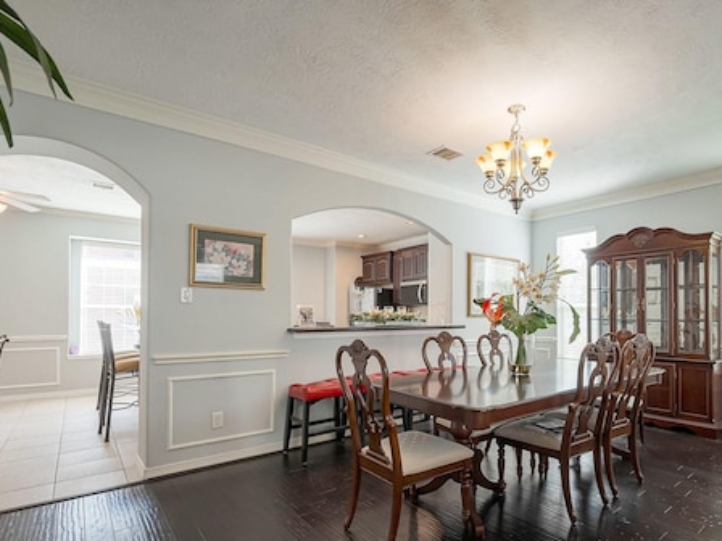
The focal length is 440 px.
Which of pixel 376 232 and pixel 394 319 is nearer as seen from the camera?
pixel 394 319

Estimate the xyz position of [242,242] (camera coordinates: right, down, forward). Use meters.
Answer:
(-0.95, -0.23, 3.83)

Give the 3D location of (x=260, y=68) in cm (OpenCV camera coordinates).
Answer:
(-60, -125, 287)

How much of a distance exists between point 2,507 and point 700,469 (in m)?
4.74

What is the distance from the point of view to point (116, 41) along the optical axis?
2699mm

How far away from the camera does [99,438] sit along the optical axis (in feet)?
14.5

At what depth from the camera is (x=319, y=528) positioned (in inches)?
98.3

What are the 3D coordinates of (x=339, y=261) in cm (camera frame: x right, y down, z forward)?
(-39, -17, 914)

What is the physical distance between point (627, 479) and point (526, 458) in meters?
0.79

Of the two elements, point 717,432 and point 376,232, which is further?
point 376,232

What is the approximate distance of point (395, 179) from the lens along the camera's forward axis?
4.72m

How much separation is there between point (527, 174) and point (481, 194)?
896mm

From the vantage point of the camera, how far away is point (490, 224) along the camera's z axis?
567cm

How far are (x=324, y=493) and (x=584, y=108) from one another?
128 inches

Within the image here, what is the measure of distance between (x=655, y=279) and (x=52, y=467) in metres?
5.73

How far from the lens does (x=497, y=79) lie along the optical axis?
2.75 metres

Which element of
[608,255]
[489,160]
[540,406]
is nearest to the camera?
[540,406]

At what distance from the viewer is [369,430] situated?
7.78 ft

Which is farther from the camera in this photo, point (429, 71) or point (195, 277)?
point (195, 277)

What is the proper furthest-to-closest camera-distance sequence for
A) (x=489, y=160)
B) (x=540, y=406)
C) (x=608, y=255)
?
(x=608, y=255), (x=489, y=160), (x=540, y=406)

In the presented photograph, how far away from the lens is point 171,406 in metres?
3.46

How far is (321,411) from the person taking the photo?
13.7 ft

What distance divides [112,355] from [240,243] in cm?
174
